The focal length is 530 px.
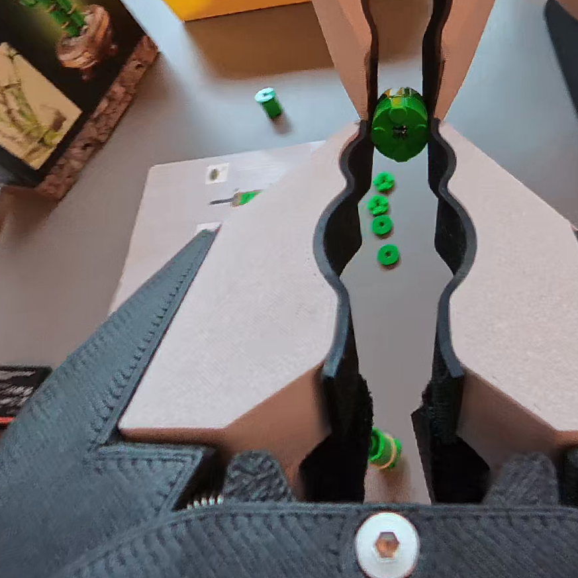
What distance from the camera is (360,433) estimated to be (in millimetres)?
339

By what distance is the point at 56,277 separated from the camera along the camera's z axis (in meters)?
0.482

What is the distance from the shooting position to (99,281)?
466 mm

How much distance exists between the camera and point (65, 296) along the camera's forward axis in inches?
18.58

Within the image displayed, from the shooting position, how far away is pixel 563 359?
0.227ft

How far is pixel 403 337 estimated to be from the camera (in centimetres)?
35.5

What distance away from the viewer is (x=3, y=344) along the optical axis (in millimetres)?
474

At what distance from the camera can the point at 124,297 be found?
1.472ft
